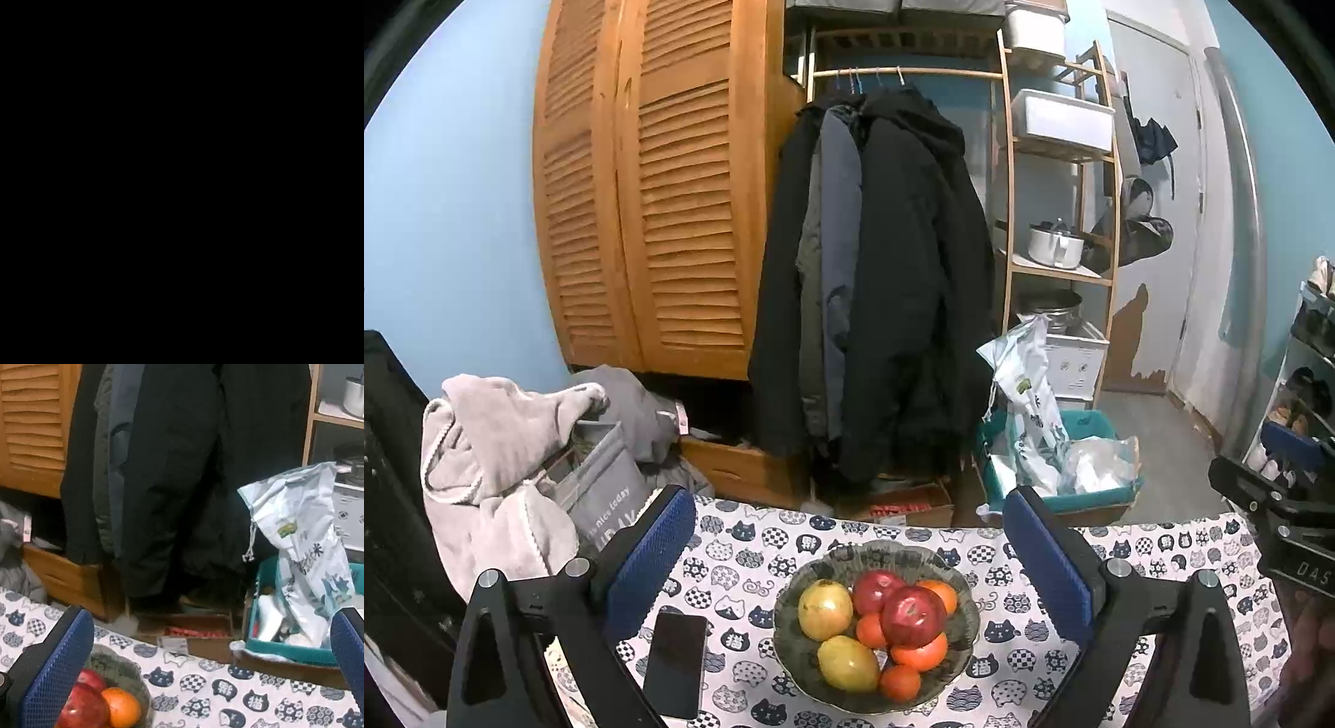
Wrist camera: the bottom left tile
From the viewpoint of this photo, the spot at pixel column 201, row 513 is 74.4 cm away.
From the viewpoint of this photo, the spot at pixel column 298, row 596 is 64.4 cm away.
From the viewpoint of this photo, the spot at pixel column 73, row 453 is 72.0 cm away.
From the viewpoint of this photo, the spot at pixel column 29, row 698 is 7.3 cm away.
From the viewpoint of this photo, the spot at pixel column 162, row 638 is 84.5 cm away.
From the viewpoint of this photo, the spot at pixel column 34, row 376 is 73.7 cm away.
